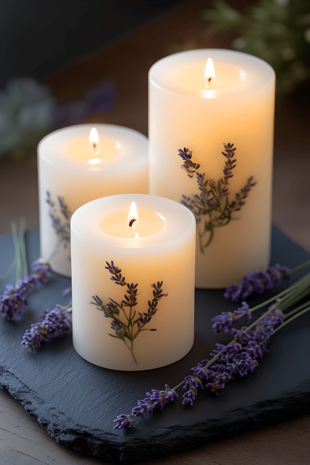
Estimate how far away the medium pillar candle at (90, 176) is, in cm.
87.4
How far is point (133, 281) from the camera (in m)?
0.781
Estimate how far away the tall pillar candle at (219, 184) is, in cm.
84.5
